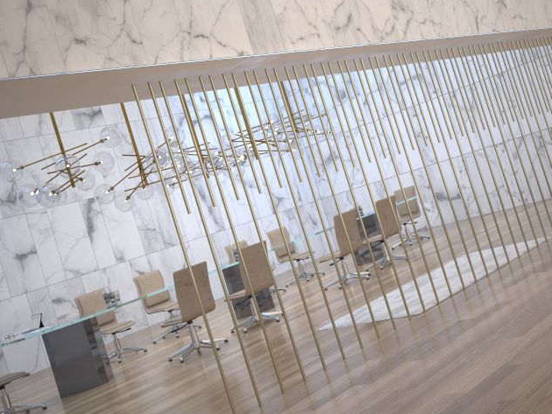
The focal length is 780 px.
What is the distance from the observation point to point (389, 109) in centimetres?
1609

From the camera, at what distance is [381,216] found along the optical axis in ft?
37.9

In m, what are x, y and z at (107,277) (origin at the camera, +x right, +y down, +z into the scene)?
(-2.94, 1.23, 13.84)

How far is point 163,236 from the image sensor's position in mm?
14809

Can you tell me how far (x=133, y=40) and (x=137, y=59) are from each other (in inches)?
5.1

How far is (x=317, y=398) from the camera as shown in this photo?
17.5 feet

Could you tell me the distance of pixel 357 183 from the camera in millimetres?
17099

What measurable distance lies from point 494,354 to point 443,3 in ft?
14.4

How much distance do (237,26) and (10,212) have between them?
26.9 feet

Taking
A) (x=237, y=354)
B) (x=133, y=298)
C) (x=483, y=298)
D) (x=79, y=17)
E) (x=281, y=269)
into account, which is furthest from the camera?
(x=281, y=269)

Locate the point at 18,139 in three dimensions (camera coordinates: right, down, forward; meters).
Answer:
(-4.31, -1.14, 13.27)

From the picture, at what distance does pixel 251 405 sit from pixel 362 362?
2.95 ft

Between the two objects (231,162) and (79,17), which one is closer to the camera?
(79,17)

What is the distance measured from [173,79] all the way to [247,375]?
8.80 feet

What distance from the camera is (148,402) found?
23.6 ft

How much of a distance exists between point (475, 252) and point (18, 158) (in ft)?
25.3

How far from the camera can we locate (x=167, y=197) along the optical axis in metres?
5.46

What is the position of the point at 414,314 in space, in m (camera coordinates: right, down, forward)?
(1.28, 0.99, 7.14)

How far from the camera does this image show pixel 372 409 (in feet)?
15.3

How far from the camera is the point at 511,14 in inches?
357

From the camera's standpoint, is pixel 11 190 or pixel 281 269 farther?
pixel 281 269

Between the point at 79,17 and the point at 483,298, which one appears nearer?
the point at 79,17

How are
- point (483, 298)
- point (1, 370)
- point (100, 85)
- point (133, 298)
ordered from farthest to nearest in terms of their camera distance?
point (1, 370)
point (133, 298)
point (483, 298)
point (100, 85)
